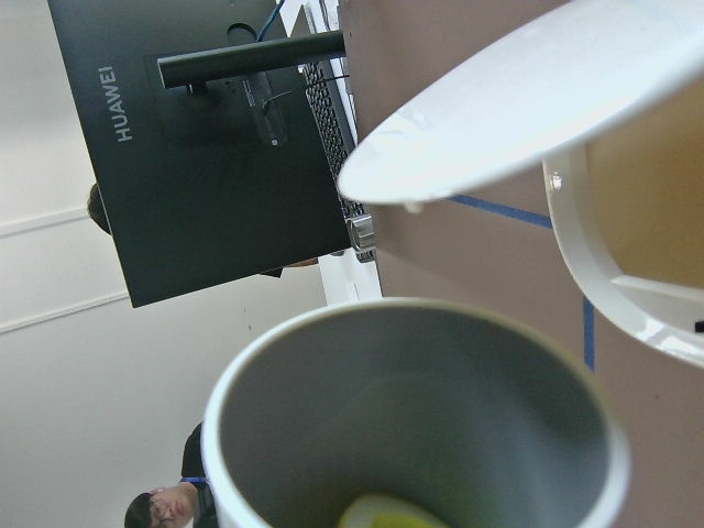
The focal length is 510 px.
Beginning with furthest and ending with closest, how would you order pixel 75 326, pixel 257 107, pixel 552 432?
pixel 75 326, pixel 257 107, pixel 552 432

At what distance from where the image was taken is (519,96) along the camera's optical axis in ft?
0.345

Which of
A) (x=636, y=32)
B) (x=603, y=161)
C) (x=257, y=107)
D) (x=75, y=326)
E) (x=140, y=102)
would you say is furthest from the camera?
(x=75, y=326)

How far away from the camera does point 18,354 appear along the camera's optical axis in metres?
2.363

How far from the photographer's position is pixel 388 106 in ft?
1.998

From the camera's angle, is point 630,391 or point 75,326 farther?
point 75,326

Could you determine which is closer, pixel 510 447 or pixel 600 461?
pixel 600 461

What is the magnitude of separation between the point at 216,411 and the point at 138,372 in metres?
2.730

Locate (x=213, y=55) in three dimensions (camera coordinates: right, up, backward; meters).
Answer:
(-0.180, 0.267, -0.657)

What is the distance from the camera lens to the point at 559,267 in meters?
0.415

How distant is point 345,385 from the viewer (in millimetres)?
151

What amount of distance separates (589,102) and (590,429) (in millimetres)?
77

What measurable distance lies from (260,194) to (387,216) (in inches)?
7.42

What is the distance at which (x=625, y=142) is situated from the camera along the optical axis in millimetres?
208

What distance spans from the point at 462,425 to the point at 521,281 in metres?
0.338

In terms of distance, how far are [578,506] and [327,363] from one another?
0.072 m

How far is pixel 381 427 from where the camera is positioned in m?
0.158

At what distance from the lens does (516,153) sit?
82 mm

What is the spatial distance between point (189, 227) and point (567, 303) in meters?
0.490

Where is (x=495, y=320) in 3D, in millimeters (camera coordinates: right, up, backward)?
(39, -16, -139)

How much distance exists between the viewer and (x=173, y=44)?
0.728 meters

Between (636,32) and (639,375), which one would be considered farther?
(639,375)

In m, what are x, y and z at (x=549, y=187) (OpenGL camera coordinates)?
(0.078, 0.030, -0.203)
